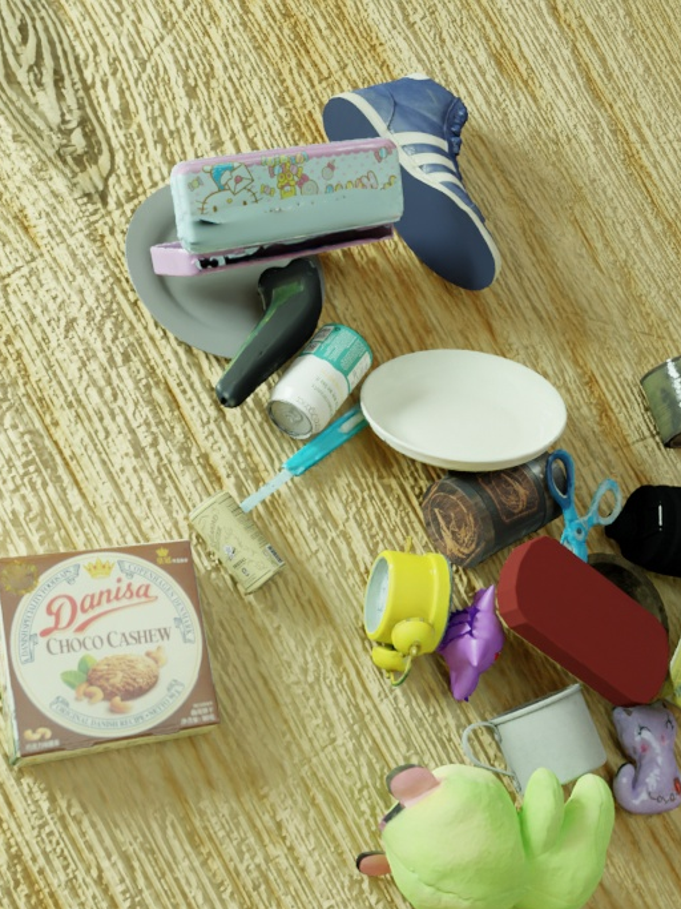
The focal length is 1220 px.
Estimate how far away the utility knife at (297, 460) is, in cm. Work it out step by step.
Edges: (242, 509), (363, 414)
Physical size parallel to the image plane: about 13.1 cm
Size in the image = sqrt((363 - 242)^2 + (509 - 414)^2) = 154 px
Distance = focal length * physical size / size in the image = 1220 * 13.1 / 154 = 103.8 cm
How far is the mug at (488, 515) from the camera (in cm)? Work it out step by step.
Edges: (427, 535), (570, 459)
Physical size parallel to the image plane: about 14.3 cm
Size in the image = sqrt((570 - 427)^2 + (535 - 459)^2) = 162 px
Distance = focal length * physical size / size in the image = 1220 * 14.3 / 162 = 107.7 cm
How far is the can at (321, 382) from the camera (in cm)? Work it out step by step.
Edges: (356, 331), (280, 430)
Physical size parallel to the image plane: about 10.7 cm
Size in the image = sqrt((356 - 280)^2 + (430 - 331)^2) = 125 px
Distance = focal length * physical size / size in the image = 1220 * 10.7 / 125 = 104.4 cm
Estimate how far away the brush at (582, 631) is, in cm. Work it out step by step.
Edges: (504, 563), (664, 683)
Physical size parallel to the image plane: about 16.6 cm
Size in the image = sqrt((664 - 504)^2 + (683 - 563)^2) = 200 px
Distance = focal length * physical size / size in the image = 1220 * 16.6 / 200 = 101.3 cm
